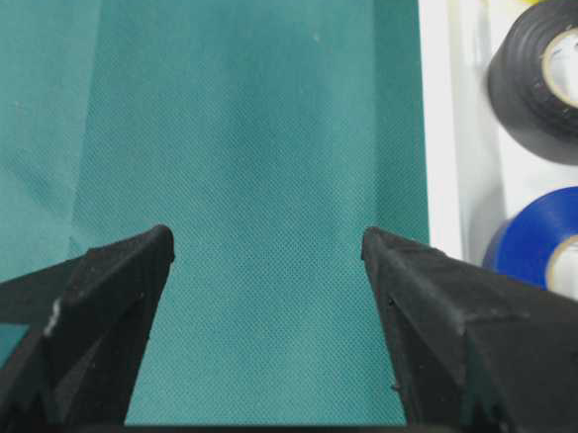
| the spot at pixel x=54, y=46 observed depth (cm) | 28 |
| the spot at pixel x=54, y=46 / the spot at pixel x=324, y=323 distance (cm) | 17 |
| sensor-to-spot at pixel x=350, y=383 distance (cm) | 25 |
| the spot at pixel x=127, y=165 camera range (cm) | 27 |
| the spot at pixel x=19, y=274 camera depth (cm) | 26 |
| the spot at pixel x=324, y=323 distance from viewpoint (cm) | 25 |
| the spot at pixel x=38, y=159 to the spot at pixel x=350, y=383 straight line (cm) | 16 |
